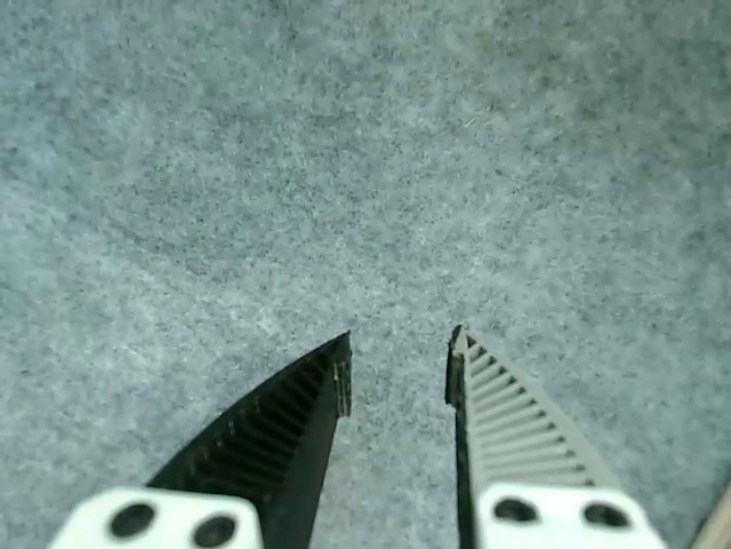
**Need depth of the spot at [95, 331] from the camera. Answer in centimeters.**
14.5 cm

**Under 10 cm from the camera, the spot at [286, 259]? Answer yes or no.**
No

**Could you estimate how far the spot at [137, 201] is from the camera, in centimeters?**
14.2 cm

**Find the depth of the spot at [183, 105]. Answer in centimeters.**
14.1 cm

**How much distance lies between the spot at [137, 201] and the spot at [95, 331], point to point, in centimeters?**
3.8 cm

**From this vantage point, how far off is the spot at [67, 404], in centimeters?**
14.6 cm

